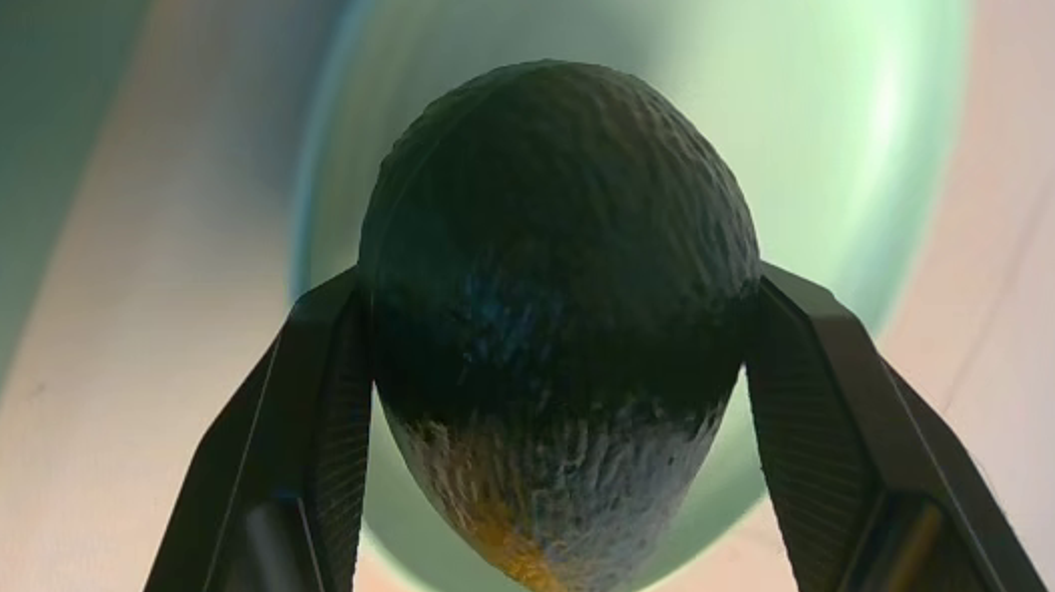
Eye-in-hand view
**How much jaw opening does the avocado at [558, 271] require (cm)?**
5.3 cm

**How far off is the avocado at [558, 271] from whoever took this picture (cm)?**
9.3 cm

